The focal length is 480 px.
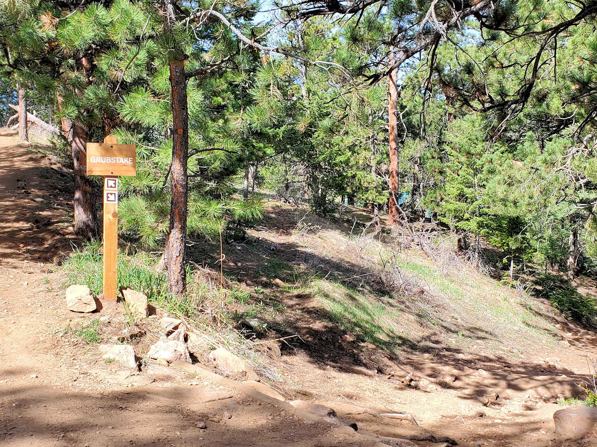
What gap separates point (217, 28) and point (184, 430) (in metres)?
4.41

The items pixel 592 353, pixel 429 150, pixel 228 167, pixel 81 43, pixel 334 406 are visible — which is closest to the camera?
pixel 334 406

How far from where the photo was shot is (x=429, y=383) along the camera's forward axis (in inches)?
286

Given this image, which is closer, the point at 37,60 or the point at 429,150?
the point at 37,60

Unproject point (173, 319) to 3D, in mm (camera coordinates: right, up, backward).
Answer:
(-1397, -1065, -5332)

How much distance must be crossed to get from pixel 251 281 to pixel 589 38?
6.78 metres

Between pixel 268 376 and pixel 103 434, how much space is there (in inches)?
99.4

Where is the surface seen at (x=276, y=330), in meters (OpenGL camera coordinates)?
(-0.34, -1.64, -7.34)

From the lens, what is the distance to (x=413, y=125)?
2061 cm

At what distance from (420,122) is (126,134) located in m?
3.90

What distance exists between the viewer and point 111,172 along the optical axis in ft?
17.9

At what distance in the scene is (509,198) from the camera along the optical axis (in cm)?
1482

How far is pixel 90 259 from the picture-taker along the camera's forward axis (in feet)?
22.1

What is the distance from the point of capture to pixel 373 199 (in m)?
17.3

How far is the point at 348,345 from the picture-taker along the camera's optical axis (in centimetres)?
802

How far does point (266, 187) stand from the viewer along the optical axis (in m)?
24.1

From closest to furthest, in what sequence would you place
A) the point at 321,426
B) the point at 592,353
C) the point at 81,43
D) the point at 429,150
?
the point at 321,426 < the point at 81,43 < the point at 592,353 < the point at 429,150

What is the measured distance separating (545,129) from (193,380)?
18.6ft

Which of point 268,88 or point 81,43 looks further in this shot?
point 268,88

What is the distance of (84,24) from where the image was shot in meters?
5.79

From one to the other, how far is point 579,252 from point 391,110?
1138 centimetres

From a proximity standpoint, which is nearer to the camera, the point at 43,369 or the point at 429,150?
the point at 43,369

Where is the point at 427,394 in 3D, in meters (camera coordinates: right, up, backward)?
(1.80, -2.39, -6.77)
